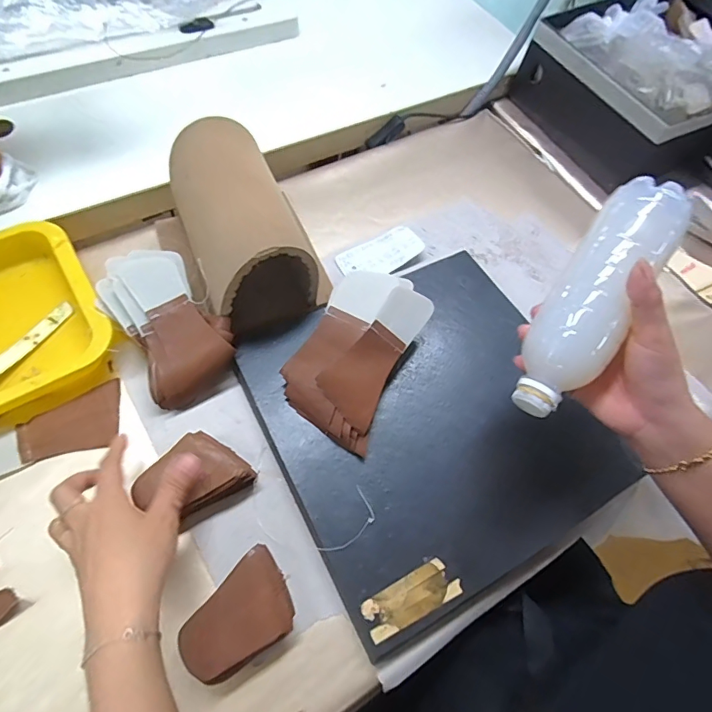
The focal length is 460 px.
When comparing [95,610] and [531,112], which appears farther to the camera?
[531,112]

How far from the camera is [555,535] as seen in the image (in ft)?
1.335

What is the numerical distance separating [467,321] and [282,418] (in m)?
0.226

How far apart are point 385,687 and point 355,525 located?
12.3cm

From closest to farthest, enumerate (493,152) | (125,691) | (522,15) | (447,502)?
(125,691) → (447,502) → (493,152) → (522,15)

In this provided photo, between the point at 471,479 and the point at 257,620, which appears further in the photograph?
the point at 471,479

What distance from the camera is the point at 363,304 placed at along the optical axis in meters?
0.437

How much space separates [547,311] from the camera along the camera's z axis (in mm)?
343

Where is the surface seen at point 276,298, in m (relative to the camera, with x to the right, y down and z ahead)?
(-0.088, -0.064, 0.510)

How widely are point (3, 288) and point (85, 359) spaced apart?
0.537ft

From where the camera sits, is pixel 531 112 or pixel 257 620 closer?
pixel 257 620

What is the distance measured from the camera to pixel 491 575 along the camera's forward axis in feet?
1.267

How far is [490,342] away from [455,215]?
0.206 meters

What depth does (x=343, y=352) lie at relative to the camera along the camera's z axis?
0.429 metres

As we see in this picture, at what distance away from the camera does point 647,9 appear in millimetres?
695

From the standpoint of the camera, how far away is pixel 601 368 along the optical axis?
33.4 cm

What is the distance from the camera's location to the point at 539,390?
32.8 cm

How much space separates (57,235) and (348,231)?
0.319 m

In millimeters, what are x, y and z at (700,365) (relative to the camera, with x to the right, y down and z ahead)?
(390, 10, 524)

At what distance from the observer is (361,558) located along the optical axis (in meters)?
0.385

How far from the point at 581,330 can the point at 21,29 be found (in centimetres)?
73.9

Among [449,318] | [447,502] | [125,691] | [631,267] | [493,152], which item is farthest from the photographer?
[493,152]

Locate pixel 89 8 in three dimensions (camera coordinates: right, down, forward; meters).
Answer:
(-0.347, -0.454, 0.602)
